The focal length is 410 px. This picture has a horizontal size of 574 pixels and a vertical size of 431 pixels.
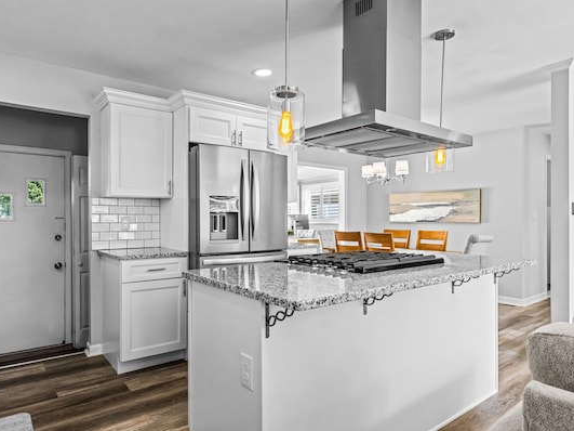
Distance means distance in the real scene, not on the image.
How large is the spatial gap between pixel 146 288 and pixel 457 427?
2.32 meters

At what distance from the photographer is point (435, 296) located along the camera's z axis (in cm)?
230

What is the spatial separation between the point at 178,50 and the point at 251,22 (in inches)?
28.5

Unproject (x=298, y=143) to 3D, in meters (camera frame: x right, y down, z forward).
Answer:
(0.06, -0.39, 2.23)

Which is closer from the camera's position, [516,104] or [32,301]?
[32,301]

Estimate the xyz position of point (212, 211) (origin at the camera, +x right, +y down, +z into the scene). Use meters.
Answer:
(-0.64, -0.03, 3.51)

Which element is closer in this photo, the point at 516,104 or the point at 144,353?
the point at 144,353

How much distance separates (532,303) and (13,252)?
20.9 feet

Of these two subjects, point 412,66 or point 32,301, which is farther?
point 32,301

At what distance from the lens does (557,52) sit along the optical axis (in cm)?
336

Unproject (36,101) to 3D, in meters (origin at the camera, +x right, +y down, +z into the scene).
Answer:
(-2.05, -0.93, 3.28)

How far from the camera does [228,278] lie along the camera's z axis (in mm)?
1793

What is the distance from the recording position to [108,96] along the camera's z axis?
333 cm

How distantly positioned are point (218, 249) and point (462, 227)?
14.3ft

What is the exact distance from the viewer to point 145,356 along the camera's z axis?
126 inches

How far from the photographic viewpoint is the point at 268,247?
12.6ft

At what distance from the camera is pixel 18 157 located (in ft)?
12.1

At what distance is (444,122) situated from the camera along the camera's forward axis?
218 inches

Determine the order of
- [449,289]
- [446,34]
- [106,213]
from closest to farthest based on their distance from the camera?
1. [449,289]
2. [446,34]
3. [106,213]

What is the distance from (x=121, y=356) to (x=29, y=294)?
1.37 meters

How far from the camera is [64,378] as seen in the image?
3001 millimetres

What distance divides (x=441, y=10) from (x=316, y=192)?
7806 mm

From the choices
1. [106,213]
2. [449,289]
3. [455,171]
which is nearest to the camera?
[449,289]
